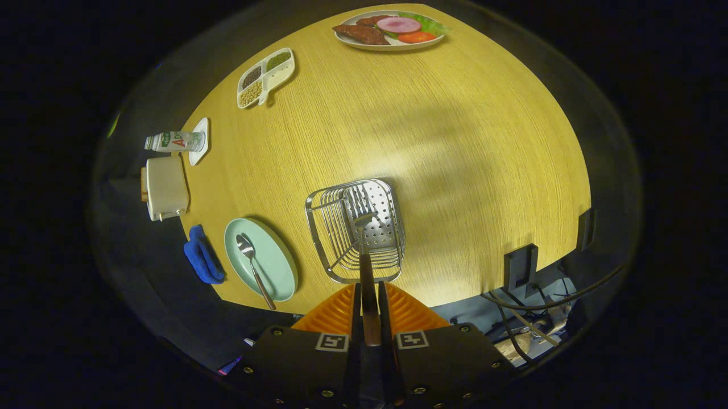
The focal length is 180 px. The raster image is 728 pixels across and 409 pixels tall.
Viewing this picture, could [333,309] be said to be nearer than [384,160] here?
Yes

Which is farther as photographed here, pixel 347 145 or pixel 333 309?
pixel 347 145

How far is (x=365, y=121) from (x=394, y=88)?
75mm

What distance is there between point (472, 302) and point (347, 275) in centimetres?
114.7

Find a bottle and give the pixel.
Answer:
[173,141]

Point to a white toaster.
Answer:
(165, 187)

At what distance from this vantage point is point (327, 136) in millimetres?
241

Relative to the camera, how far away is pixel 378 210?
0.760 ft

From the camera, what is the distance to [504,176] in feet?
0.61

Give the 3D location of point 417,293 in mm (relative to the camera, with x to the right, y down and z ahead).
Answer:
(73, 150, 240)

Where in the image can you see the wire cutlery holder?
(318, 228)

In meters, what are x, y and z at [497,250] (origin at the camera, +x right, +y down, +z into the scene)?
(0.179, 0.069, 0.202)

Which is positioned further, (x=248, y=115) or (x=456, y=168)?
(x=248, y=115)

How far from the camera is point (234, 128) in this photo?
0.947ft

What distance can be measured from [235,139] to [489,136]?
467 millimetres

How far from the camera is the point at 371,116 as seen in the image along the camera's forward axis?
0.22 meters

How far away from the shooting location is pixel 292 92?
0.25 meters

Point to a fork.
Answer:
(362, 218)

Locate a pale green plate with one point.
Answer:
(278, 267)

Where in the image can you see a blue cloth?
(202, 255)

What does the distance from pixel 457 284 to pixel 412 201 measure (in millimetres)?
159

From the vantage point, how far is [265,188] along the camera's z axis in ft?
0.94

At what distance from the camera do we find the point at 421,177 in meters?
0.22
